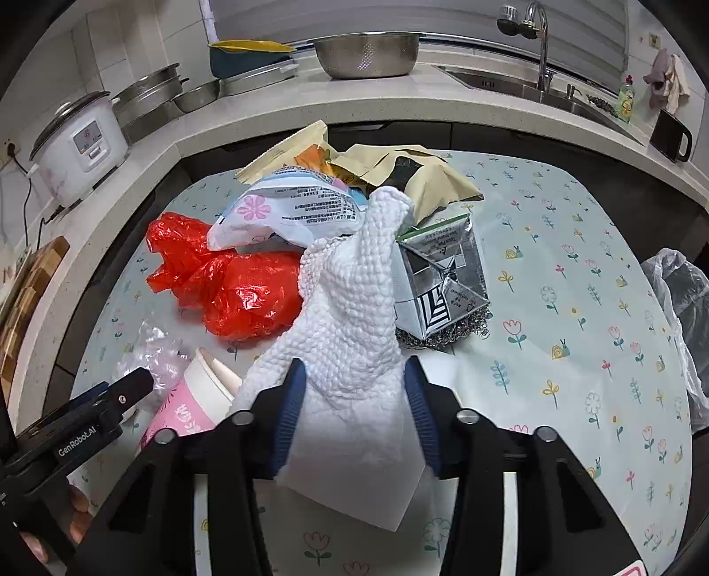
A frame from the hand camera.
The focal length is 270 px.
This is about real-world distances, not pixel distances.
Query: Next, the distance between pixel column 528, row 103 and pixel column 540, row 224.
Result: 34.7 cm
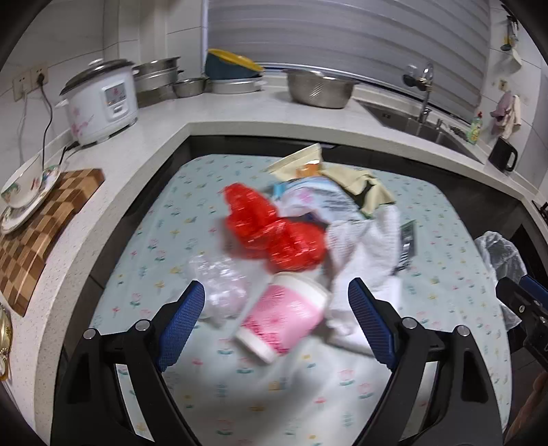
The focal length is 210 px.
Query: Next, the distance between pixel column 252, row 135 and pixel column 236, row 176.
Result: 14.6 cm
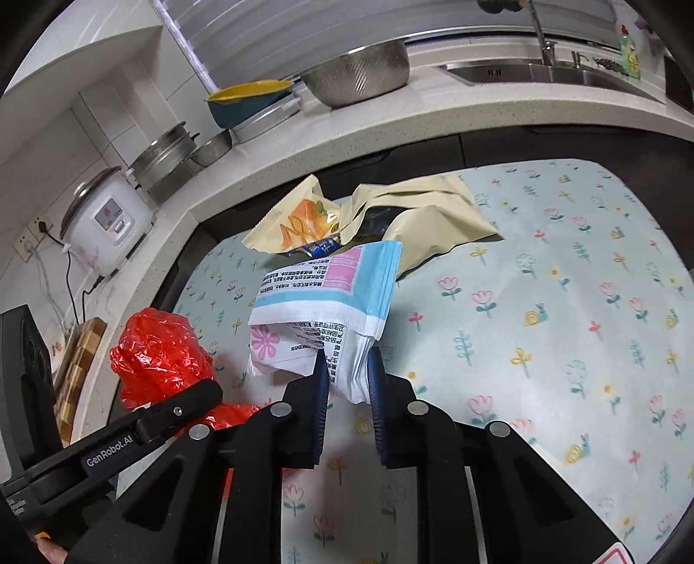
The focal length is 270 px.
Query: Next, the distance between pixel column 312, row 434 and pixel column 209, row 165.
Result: 92.5 cm
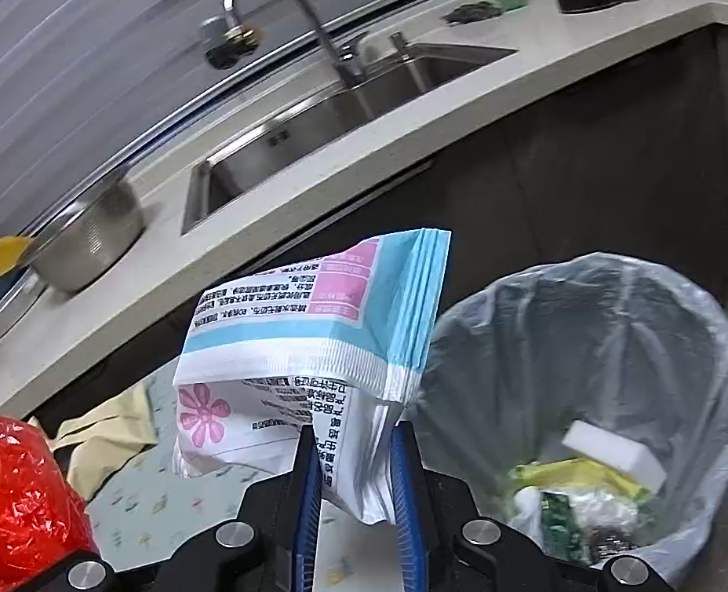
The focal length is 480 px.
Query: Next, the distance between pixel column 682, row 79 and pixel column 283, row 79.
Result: 83.3 cm
